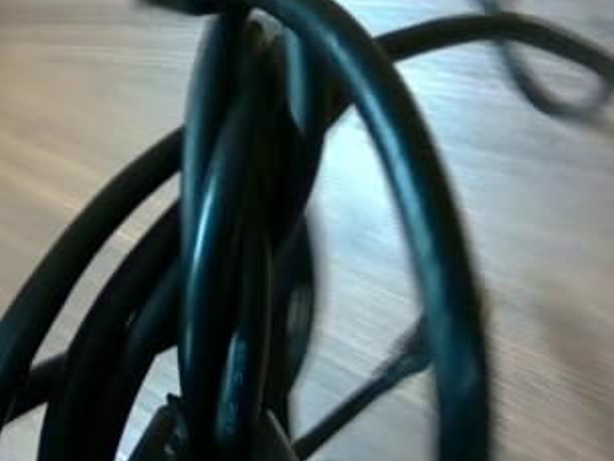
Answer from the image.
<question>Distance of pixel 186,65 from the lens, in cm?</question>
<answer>The depth is 37.1 centimetres.</answer>
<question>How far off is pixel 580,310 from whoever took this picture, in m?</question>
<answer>Close to 0.257 metres.</answer>
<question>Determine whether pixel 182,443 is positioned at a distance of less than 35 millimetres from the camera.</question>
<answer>No</answer>
